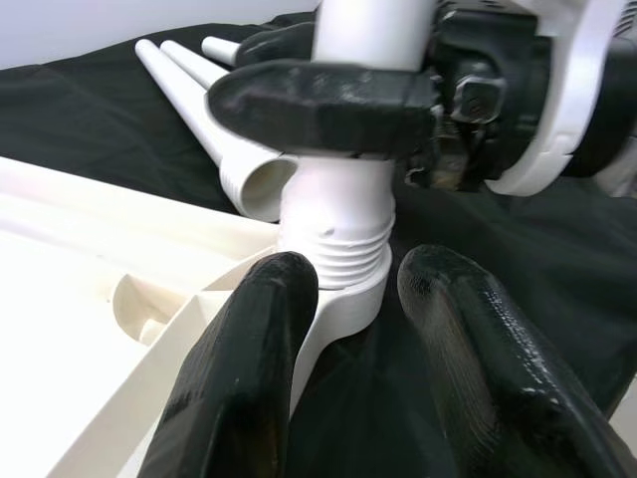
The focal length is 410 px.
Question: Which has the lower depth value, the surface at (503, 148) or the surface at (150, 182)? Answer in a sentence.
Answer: Of the surface at (150, 182) and the surface at (503, 148), the one nearer the lens is the surface at (503, 148).

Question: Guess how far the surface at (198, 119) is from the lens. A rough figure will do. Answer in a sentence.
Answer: Seen from the camera, the surface at (198, 119) lies at a depth of 30 cm.

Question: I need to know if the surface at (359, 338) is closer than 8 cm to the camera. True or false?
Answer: False.

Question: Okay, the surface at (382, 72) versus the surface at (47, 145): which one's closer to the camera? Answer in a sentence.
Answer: In the comparison between the surface at (382, 72) and the surface at (47, 145), the closer to the camera is the surface at (382, 72).

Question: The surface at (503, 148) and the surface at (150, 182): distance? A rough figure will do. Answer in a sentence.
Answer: The surface at (503, 148) and the surface at (150, 182) sit about 22 cm from each other.

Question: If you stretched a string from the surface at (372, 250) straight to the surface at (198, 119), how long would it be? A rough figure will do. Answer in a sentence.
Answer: The estimated distance from the surface at (198, 119) to the surface at (372, 250) is 20 cm.

